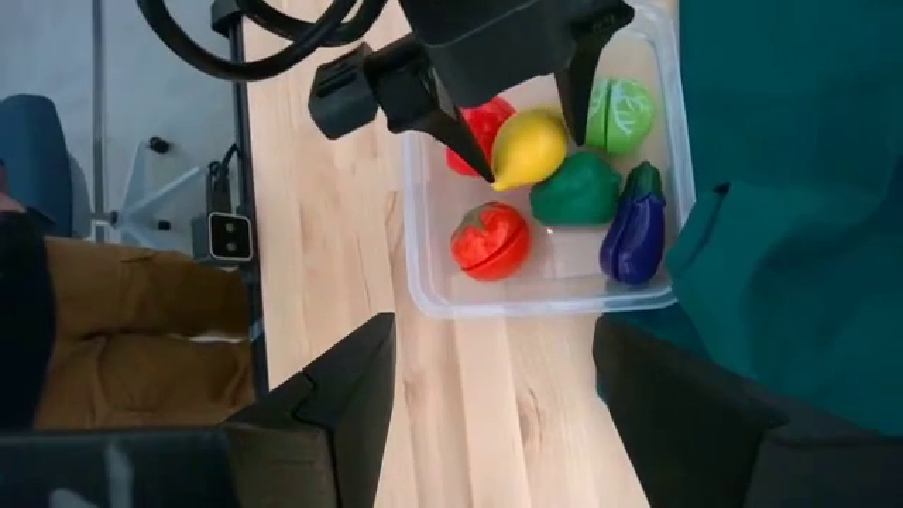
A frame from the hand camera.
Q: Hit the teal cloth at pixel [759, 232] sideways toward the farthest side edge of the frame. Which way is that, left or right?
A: Left.
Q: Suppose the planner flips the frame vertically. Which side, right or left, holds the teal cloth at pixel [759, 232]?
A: Right.
